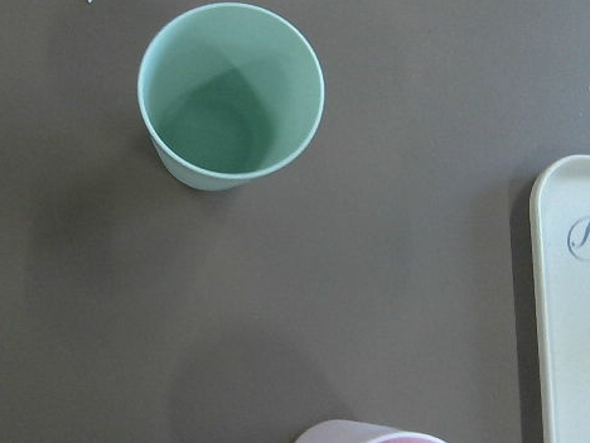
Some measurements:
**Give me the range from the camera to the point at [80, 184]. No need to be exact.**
Maybe 269 mm.

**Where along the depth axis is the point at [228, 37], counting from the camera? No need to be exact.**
Depth: 235 mm.

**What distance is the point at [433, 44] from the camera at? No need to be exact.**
About 321 mm.

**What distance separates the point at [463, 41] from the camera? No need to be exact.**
The camera is 326 mm from the point at [463, 41].

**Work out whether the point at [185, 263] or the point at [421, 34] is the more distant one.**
Looks like the point at [421, 34].

